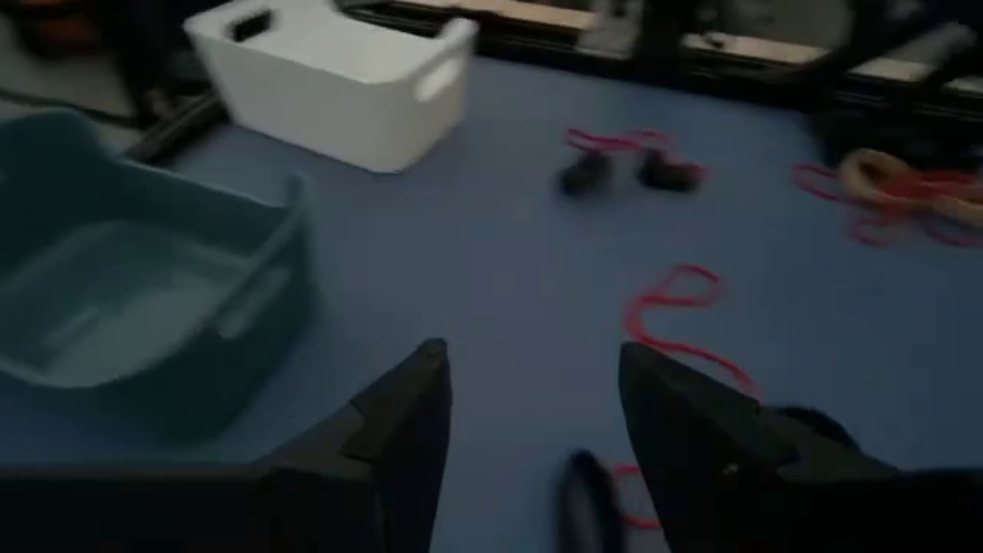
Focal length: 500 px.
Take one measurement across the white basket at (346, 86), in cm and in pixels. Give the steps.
Real span ≈ 20.4 cm
Edge pixels: (207, 65), (462, 101)
Span in the image = √((462 - 207)² + (101 - 65)²) = 258 px
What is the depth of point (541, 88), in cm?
50.6
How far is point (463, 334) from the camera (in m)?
0.30
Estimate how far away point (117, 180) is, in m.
0.32
